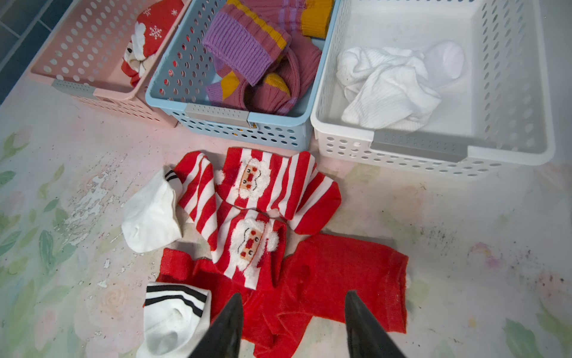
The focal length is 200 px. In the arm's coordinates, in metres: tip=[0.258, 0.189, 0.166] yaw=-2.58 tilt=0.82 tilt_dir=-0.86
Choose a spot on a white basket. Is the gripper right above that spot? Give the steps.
White basket: pixel (426, 151)
Where the gripper would land: (309, 279)
Error right in the picture ≈ 0.116 m
Error up in the picture ≈ 0.108 m
Picture right, in the arm's axes = (cos(yaw), sin(yaw)) = (cos(-2.58), sin(-2.58)) = (-0.846, -0.533)
Picture up, in the arm's axes = (-sin(yaw), cos(yaw)) = (0.533, -0.846)
Move = error right · picture right + error up · picture up = 0.116 · (-0.846, -0.533) + 0.108 · (0.533, -0.846) = (-0.041, -0.153) m
New position = tip + move = (0.258, 0.189) + (-0.041, -0.153) = (0.217, 0.036) m
Distance to move = √((-0.041)² + (-0.153)²) = 0.158 m
Lined up (within 0.02 m)? 0.158 ≥ 0.02, so no
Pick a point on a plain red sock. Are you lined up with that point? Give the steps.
Plain red sock: pixel (340, 272)
Where the gripper would land: (309, 279)
Error right in the picture ≈ 0.035 m
Error up in the picture ≈ 0.007 m
Picture right, in the arm's axes = (cos(yaw), sin(yaw)) = (cos(-2.58), sin(-2.58)) = (-0.846, -0.533)
Picture up, in the arm's axes = (-sin(yaw), cos(yaw)) = (0.533, -0.846)
Move = error right · picture right + error up · picture up = 0.035 · (-0.846, -0.533) + 0.007 · (0.533, -0.846) = (-0.026, -0.025) m
New position = tip + move = (0.258, 0.189) + (-0.026, -0.025) = (0.232, 0.164) m
Distance to move = √((-0.026)² + (-0.025)²) = 0.036 m
Lined up (within 0.02 m)? 0.036 ≥ 0.02, so no
